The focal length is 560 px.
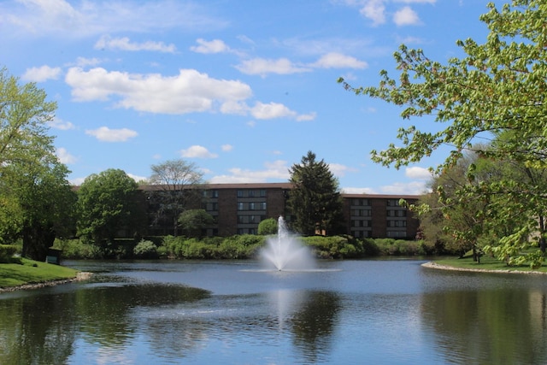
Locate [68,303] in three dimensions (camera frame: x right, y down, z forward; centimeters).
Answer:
(-1035, 609, 2828)

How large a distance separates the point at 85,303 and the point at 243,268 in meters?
33.7

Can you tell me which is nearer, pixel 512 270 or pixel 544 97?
pixel 544 97

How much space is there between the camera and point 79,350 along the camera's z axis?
664 inches

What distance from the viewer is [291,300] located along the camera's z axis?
1182 inches

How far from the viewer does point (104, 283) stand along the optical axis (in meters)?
41.0

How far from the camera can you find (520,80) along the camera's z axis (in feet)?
32.3

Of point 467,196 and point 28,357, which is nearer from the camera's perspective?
point 467,196

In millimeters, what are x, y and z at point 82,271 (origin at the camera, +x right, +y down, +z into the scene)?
(-18479, 8599, 54094)

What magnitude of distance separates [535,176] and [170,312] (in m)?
37.8

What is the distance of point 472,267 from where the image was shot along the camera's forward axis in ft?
189

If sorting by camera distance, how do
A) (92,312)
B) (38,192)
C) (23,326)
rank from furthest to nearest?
1. (38,192)
2. (92,312)
3. (23,326)

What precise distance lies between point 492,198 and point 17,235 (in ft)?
204

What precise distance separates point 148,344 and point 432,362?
8823mm

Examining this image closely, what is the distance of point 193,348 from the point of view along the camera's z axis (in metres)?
17.3

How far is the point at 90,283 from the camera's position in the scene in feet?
134

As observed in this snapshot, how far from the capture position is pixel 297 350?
17.1 metres

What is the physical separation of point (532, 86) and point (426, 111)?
1.93 metres

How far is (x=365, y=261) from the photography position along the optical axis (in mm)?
78438

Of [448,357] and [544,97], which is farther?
[448,357]

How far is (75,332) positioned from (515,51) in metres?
17.2

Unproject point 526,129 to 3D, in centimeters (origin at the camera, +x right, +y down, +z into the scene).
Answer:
(427, -90, 946)

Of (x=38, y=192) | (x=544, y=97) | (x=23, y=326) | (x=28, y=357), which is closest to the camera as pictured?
(x=544, y=97)
